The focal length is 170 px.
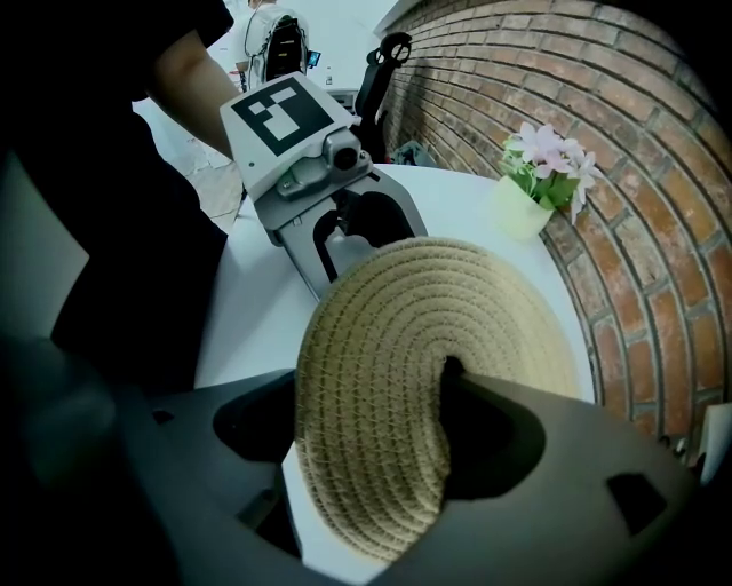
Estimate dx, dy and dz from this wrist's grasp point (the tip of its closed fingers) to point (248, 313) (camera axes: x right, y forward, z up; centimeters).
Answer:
(-13.8, 7.4, 2.3)

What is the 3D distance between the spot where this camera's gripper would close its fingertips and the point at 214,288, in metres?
0.23

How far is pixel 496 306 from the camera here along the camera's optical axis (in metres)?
0.09

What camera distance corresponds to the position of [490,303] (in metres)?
0.09

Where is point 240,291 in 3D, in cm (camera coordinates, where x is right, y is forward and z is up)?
(-16.5, 19.1, -0.5)

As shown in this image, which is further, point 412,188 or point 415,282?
point 412,188

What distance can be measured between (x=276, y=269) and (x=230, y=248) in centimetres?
9.6

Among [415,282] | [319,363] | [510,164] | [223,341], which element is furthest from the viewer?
[510,164]

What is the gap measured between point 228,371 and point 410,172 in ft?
1.49

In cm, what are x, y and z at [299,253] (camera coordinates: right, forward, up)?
(-5.1, 11.7, 2.4)

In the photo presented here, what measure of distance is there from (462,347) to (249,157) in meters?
0.17

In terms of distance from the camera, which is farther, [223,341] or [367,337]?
[223,341]

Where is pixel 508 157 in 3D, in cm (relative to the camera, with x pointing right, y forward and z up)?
(22.2, 19.2, 20.9)

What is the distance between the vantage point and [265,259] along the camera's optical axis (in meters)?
0.21

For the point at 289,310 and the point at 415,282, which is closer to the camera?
the point at 415,282

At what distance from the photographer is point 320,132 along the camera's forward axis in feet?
0.30

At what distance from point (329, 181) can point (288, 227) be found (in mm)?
48

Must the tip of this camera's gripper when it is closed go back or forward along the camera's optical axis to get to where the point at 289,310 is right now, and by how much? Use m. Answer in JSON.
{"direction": "forward", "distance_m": 0.079}

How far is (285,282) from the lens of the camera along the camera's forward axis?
0.653 feet

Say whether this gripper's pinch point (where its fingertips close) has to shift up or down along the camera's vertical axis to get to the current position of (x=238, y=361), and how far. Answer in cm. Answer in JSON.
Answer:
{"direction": "down", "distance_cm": 3.0}

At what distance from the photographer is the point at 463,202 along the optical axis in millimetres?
296

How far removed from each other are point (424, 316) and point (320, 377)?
0.06 meters

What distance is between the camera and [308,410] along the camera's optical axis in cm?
6.4

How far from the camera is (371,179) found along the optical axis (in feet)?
0.45

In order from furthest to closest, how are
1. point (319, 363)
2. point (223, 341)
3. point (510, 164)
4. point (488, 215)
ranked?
point (488, 215), point (510, 164), point (223, 341), point (319, 363)

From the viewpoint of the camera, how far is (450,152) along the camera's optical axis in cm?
55.9

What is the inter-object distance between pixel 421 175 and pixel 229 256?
1.263 ft
